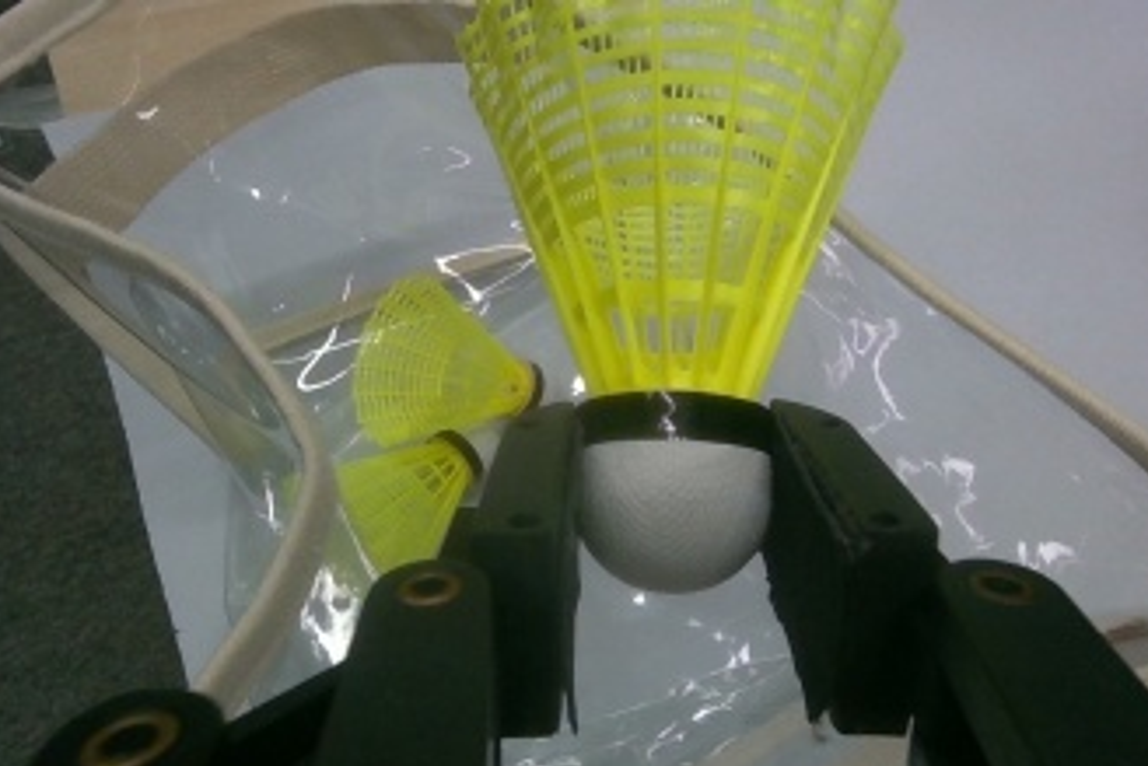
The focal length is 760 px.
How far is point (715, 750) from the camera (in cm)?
29.9
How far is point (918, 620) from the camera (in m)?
0.076
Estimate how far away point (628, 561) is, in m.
0.095
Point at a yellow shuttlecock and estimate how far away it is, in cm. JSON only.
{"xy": [435, 376], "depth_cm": 29.6}
